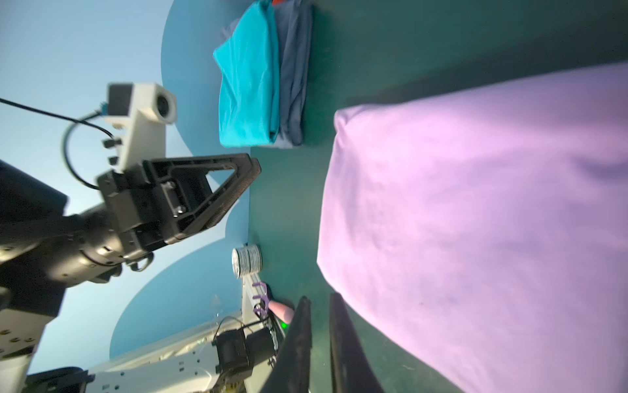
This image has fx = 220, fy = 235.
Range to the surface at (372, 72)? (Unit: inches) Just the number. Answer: 9.3
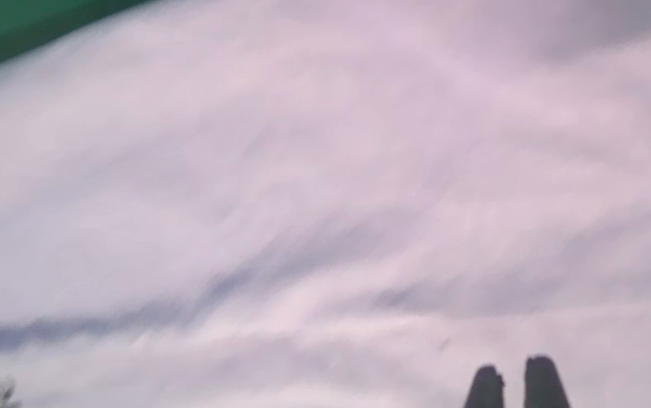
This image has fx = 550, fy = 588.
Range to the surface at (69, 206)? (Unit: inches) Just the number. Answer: 8.4
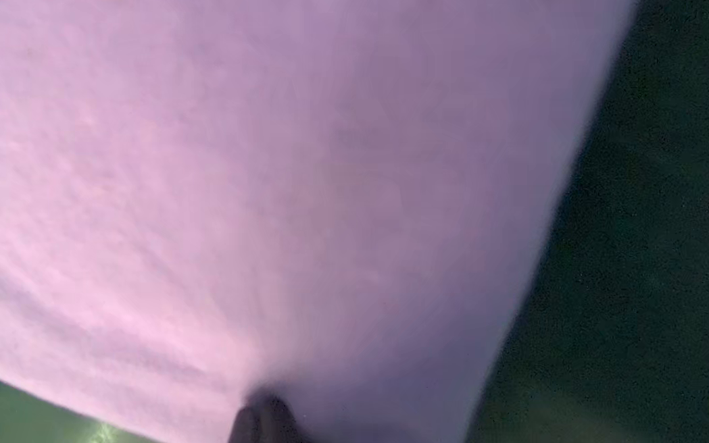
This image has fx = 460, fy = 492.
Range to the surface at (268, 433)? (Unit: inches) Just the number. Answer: 3.3
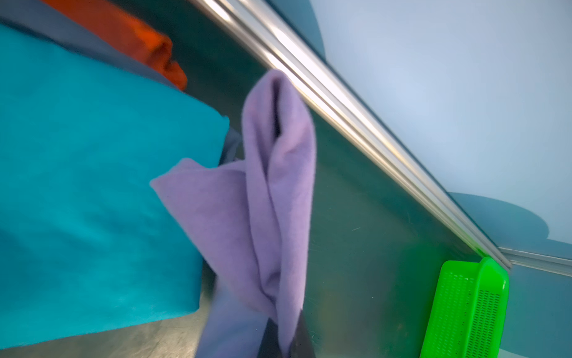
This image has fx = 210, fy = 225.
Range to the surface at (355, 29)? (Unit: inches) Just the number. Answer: 8.6
